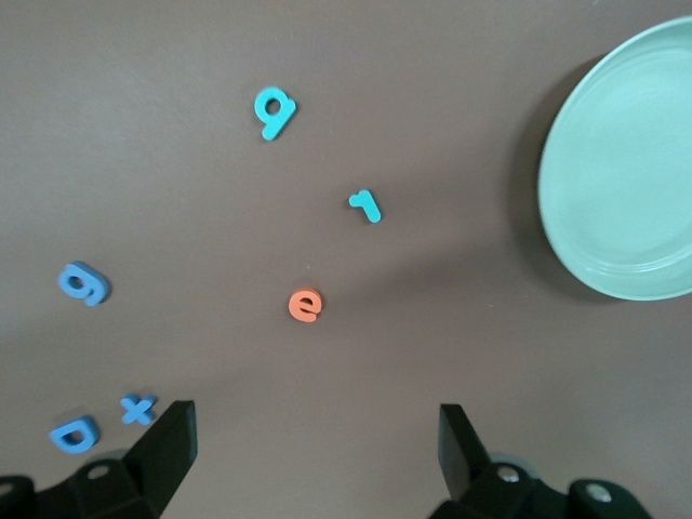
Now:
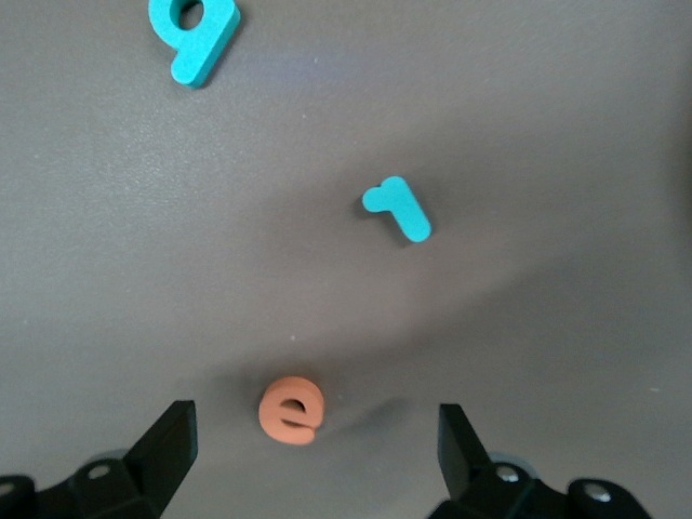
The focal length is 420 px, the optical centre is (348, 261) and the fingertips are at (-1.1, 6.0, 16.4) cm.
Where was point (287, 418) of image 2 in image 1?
[303, 307]
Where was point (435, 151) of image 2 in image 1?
[385, 178]
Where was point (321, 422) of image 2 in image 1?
[320, 311]
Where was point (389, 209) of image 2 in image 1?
[361, 205]
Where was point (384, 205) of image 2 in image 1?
[359, 204]
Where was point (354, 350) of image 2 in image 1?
[339, 275]
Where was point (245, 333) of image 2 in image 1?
[284, 263]
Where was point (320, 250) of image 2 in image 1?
[325, 224]
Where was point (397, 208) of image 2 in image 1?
[365, 205]
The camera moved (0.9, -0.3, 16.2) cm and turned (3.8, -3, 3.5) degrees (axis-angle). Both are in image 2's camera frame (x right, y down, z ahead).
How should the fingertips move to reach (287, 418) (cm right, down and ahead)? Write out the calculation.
Same point in image 1: (303, 307)
Lens distortion: small
Without the rotation = (303, 307) rotated by (-3.8, 3, -3.5) degrees = (329, 337)
Parallax in y = 337 − 418 = -81 px
Pixels from centre = 337 − 261 = 76 px
Depth = (focal length × move down − pixels from centre × move ahead) / parallax = (420 × (-0.3) − 76 × 16.2) / (-81) = (-126 − 1231.2) / (-81) = -1357.2 / (-81) = 16.8 cm
Right of the camera = (x − centre x) × depth / focal length = (287 − 348) × 16.8 / 420 = -2.4 cm
Down from the camera = (y − centre y) × depth / focal length = (418 − 261) × 16.8 / 420 = 6.3 cm
From the fingertips = (right, down, depth) − fingertips = (-2.4, 6.3, 16.8) − (-1.1, 6.0, 16.4) = (-1.3, 0.3, 0.4) cm
Between the fingers? yes
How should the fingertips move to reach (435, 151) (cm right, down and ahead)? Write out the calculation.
Same point in image 1: (385, 178)
Lens distortion: small
Without the rotation = (385, 178) rotated by (-3.8, 3, -3.5) degrees = (402, 203)
Parallax in y = 203 − 151 = 52 px
Pixels from centre = 203 − 261 = -58 px
Depth = (focal length × move down − pixels from centre × move ahead) / parallax = (420 × (-0.3) − (-58) × 16.2) / 52 = (-126 − (-939.6)) / 52 = 813.6 / 52 = 15.6 cm
Right of the camera = (x − centre x) × depth / focal length = (435 − 348) × 15.6 / 420 = 3.2 cm
Down from the camera = (y − centre y) × depth / focal length = (151 − 261) × 15.6 / 420 = -4.1 cm
From the fingertips = (right, down, depth) − fingertips = (3.2, -4.1, 15.6) − (-1.1, 6.0, 16.4) = (4.3, -10.1, -0.8) cm
Between the fingers? no
